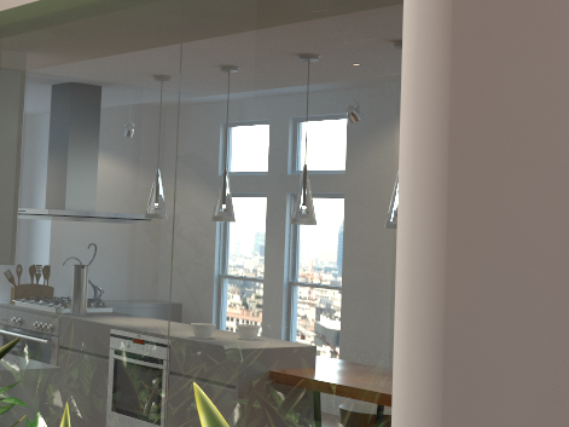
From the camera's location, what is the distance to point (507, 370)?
4.09 feet

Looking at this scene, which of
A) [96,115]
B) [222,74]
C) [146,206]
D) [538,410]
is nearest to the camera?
[538,410]

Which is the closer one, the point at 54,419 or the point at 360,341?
the point at 360,341

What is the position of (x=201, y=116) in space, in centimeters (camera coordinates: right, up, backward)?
(-25, 29, -320)

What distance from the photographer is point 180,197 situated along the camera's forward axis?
3255mm

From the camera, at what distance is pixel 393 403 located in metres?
1.38

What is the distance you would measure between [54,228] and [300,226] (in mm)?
1260

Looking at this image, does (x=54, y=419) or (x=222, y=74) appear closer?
(x=222, y=74)

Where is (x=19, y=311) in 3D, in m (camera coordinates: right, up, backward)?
(-0.99, -0.37, -3.95)

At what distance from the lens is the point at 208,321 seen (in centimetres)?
313

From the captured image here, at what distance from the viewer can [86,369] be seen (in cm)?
360

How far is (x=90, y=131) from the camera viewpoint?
12.0 feet

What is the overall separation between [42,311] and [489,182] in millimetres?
2822

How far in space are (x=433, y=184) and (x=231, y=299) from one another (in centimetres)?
181

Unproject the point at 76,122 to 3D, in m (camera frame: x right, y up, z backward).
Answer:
(-0.73, 0.32, -3.71)

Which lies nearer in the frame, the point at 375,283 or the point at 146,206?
the point at 375,283

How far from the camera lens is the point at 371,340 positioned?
2676 mm

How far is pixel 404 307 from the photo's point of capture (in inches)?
53.4

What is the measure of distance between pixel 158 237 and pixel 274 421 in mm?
727

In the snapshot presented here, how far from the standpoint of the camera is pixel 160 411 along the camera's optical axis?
3.29 meters

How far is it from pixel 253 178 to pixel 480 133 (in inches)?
70.0

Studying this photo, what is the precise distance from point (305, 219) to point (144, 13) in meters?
1.02

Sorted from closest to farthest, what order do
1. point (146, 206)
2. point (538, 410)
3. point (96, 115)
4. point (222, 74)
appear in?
point (538, 410) → point (222, 74) → point (146, 206) → point (96, 115)
